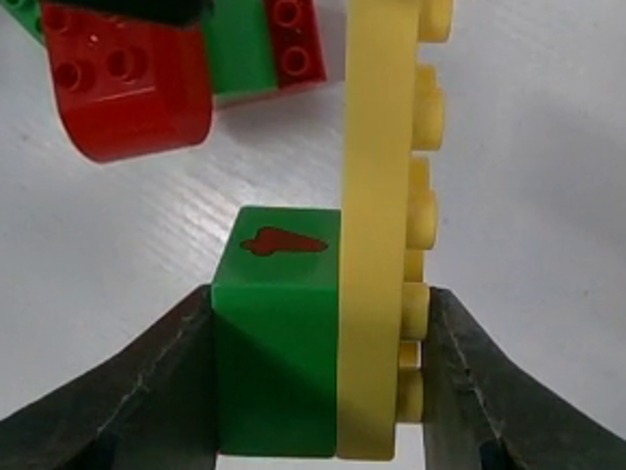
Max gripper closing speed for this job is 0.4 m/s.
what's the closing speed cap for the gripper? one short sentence The gripper closing speed is capped at 0.4 m/s.
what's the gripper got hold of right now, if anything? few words a green block and a long yellow studded piece
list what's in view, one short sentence There's a green block with a dark red mark, a long yellow studded piece, some red and green bricks, and two dark gripper fingers on a light grey surface.
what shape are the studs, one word Round
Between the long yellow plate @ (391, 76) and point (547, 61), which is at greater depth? point (547, 61)
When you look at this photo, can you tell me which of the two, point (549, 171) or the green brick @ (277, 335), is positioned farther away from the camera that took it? point (549, 171)
